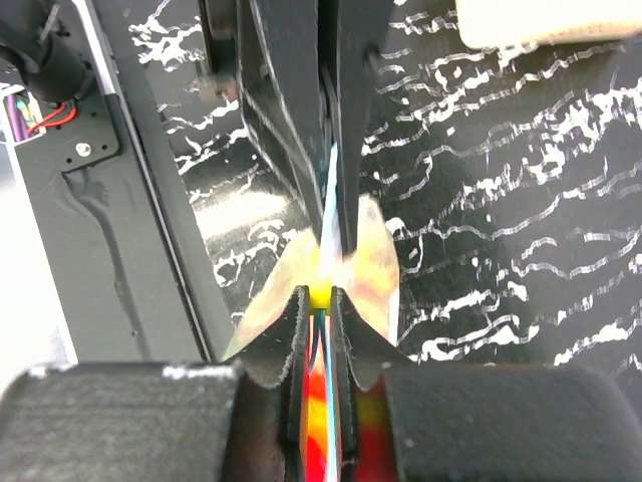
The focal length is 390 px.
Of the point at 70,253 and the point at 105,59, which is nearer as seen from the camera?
the point at 70,253

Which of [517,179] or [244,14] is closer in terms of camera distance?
[244,14]

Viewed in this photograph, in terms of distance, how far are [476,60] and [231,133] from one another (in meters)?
0.284

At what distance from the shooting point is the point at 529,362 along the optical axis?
1.292ft

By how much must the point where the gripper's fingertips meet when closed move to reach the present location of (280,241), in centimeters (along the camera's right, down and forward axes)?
(-4.5, -2.3, 26.2)

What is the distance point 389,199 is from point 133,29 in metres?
0.348

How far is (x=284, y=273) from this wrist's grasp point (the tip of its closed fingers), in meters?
0.256

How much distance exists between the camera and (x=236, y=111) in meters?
0.429

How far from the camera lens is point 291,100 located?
13.4cm

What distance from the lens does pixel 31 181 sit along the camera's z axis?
41.8cm

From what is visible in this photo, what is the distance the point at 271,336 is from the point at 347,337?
0.019m

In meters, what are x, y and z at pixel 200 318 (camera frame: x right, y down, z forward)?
(-0.129, 0.076, 0.406)

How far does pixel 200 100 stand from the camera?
43.1cm

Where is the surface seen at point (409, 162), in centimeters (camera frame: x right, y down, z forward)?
(9.1, -8.9, 42.0)

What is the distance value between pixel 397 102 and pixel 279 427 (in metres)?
0.419

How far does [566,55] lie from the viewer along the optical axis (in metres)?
0.434

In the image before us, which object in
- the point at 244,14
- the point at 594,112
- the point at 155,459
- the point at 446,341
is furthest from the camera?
the point at 594,112

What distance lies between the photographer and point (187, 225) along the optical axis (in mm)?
416

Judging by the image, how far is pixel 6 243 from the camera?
0.413 metres

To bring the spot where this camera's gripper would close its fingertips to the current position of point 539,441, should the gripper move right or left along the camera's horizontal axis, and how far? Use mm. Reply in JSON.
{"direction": "right", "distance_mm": 18}

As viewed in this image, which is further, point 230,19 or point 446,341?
point 446,341

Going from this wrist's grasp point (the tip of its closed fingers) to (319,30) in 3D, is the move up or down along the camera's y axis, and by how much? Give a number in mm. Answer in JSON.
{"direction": "up", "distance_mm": 93}

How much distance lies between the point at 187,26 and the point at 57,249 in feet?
0.931

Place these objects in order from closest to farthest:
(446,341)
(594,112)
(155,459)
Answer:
1. (155,459)
2. (446,341)
3. (594,112)

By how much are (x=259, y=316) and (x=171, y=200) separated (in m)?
0.157

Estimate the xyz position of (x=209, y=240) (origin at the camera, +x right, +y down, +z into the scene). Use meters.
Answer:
(-0.122, -0.005, 0.412)

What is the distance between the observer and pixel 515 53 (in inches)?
17.11
